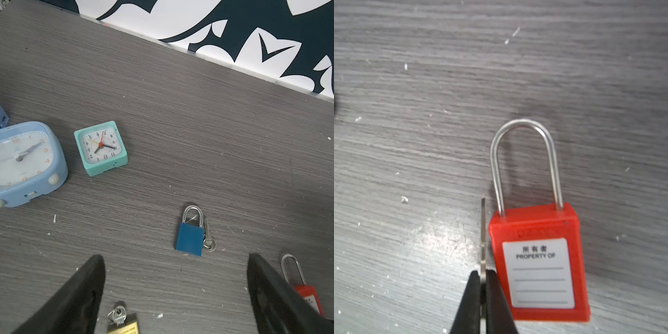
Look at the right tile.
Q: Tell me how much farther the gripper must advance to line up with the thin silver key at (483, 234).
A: Approximately 0.6in.
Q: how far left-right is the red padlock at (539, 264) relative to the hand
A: Looks like 1.0in to the right.
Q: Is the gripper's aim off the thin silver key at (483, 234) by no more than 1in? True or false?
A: true
